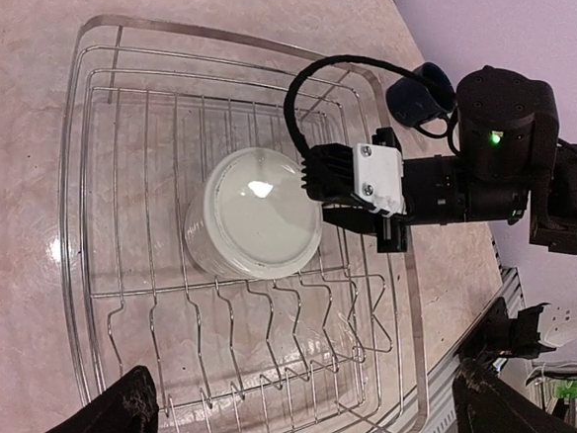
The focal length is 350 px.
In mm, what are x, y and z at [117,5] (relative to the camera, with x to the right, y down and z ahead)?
(-207, -251, 330)

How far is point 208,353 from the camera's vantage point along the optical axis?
12.74 inches

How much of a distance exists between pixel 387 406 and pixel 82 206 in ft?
1.49

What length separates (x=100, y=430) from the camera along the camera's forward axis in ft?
0.21

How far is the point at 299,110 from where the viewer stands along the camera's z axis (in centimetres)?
43.9

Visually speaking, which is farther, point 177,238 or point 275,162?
point 177,238

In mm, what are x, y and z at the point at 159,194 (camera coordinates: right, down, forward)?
(-127, -22, 328)

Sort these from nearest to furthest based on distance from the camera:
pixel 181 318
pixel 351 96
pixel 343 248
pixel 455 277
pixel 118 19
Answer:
pixel 118 19 → pixel 181 318 → pixel 343 248 → pixel 351 96 → pixel 455 277

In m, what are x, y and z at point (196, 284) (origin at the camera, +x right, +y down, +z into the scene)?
(-0.091, 0.066, 0.331)

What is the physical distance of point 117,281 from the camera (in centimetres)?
29.2

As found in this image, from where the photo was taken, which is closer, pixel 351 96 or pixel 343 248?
pixel 343 248

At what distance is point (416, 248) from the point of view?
0.51 m

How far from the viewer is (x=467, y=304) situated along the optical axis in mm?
568

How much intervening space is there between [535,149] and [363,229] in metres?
0.16

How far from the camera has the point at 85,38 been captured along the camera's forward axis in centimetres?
30.6

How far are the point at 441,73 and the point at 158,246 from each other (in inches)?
19.58

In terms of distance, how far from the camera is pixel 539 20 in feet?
1.55

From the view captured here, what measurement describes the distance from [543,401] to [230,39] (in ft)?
3.80

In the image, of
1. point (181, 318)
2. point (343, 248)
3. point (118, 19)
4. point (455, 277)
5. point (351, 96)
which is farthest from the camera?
point (455, 277)

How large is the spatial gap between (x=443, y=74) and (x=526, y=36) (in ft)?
0.79

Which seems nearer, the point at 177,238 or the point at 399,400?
the point at 177,238

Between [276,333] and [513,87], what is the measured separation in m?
0.32

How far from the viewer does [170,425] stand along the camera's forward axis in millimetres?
286
